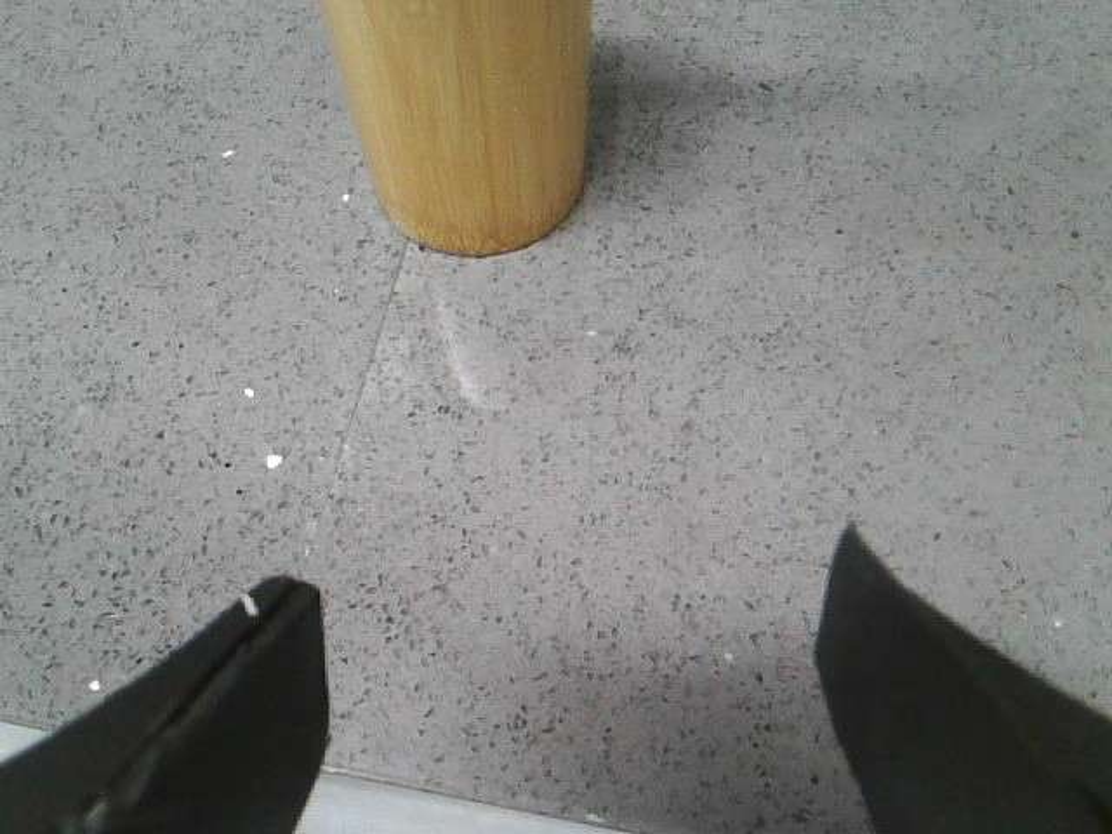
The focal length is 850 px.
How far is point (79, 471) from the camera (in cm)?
27.6
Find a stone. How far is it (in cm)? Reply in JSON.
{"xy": [357, 419], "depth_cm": 28.2}
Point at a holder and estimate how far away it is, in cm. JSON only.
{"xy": [466, 113], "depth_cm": 25.1}
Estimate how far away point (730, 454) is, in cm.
27.4
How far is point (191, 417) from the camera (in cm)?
28.4
